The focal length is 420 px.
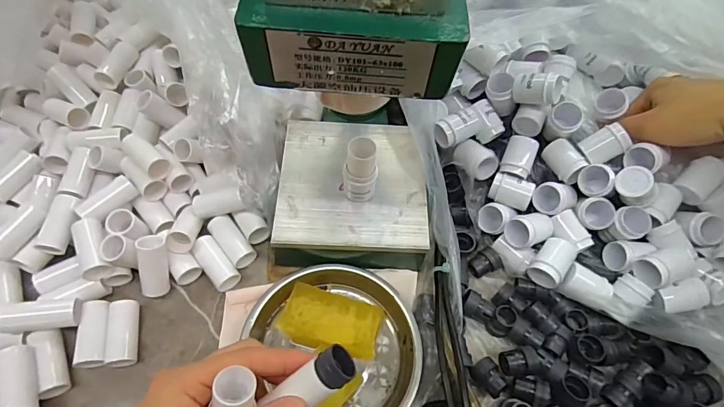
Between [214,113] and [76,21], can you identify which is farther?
[76,21]

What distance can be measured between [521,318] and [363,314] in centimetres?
12.4

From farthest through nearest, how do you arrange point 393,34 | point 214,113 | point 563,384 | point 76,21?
point 76,21 > point 214,113 > point 563,384 > point 393,34

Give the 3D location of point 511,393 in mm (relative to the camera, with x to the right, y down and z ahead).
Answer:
(110, 140, 307)

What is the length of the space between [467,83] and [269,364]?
289 mm

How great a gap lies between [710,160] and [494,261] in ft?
0.619

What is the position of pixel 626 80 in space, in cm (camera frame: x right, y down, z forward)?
(25.6, -12.0, 40.5)

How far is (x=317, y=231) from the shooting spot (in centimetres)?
32.4

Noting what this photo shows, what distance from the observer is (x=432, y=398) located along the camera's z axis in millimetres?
296

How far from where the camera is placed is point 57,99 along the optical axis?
394mm

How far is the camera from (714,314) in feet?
1.072

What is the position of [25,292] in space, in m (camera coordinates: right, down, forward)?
(-0.268, 0.071, 0.333)

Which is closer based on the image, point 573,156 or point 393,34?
point 393,34

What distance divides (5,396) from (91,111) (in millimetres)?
243

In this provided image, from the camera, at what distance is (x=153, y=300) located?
1.114 feet

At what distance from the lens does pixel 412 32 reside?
0.548 ft

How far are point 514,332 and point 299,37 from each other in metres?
0.269

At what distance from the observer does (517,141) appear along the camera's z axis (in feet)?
1.204

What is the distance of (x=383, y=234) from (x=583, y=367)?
17.9 centimetres

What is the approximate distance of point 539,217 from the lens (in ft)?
1.150

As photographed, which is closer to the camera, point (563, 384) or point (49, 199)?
point (563, 384)

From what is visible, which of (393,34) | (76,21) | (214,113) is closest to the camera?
(393,34)

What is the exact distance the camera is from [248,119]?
0.337m
